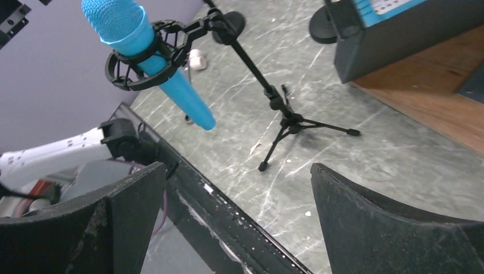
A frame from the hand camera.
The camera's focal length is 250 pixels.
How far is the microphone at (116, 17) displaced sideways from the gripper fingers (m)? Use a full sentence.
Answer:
Measured left/right from the fingertips, the microphone at (116, 17) sits 0.105 m to the left.
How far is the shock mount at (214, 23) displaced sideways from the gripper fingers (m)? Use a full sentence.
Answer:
Measured left/right from the fingertips, the shock mount at (214, 23) sits 0.028 m to the left.
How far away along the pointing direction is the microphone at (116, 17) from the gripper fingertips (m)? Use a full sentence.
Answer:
Measured along the approach axis, the fingertips are short of the microphone at (116, 17) by 0.129 m.
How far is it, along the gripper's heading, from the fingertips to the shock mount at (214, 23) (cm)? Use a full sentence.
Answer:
The gripper's remaining advance to be level with the shock mount at (214, 23) is 17.1 cm.
